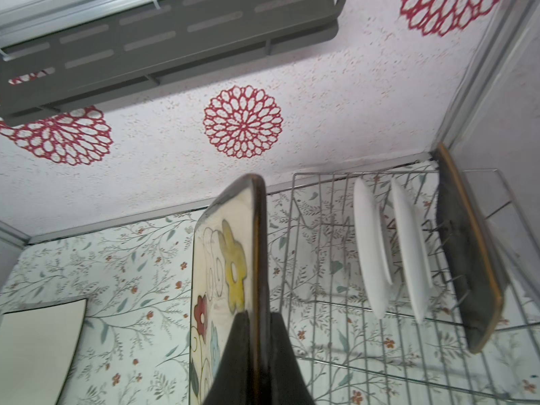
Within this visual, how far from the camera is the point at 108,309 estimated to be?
18.84 inches

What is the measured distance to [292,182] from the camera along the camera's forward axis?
1.955 ft

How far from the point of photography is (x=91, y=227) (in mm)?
622

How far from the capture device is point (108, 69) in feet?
0.92

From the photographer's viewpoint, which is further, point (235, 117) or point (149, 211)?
point (149, 211)

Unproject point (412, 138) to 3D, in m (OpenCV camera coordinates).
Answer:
(0.346, -0.148, 0.567)

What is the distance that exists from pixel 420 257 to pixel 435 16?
0.37 metres

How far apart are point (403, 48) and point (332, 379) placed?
53.0cm

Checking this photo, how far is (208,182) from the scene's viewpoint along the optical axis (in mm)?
596

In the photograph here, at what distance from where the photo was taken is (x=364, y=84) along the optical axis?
44.8 cm

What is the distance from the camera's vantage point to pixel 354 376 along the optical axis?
1.169 ft

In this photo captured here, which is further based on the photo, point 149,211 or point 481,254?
point 149,211

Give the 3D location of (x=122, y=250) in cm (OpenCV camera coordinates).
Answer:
(-37.4, 11.4, 55.7)

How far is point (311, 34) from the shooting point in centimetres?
27.4

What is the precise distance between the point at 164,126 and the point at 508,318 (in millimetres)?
671

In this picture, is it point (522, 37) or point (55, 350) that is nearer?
point (522, 37)

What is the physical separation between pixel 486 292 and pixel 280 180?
44.4 cm

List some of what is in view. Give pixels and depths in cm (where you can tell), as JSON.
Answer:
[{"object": "silver dish rack", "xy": [393, 350], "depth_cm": 36.6}, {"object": "black square plate", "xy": [466, 252]}]
